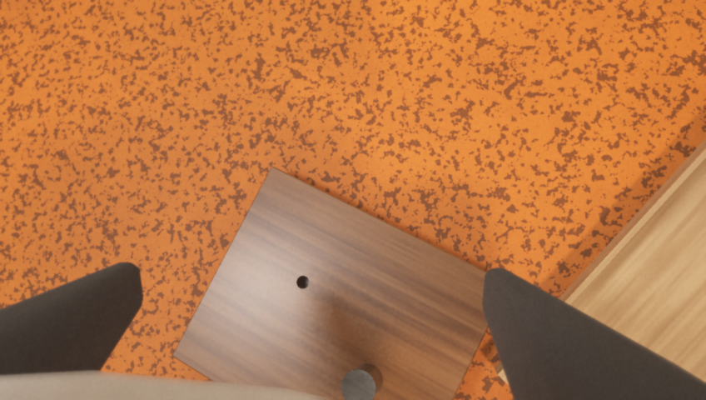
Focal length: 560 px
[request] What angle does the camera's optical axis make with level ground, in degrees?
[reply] 75
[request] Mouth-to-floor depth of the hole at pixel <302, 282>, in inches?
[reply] 0.2
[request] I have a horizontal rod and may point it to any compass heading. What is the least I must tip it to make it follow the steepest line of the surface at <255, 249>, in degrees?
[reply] 0
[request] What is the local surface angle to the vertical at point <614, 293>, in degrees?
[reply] 90
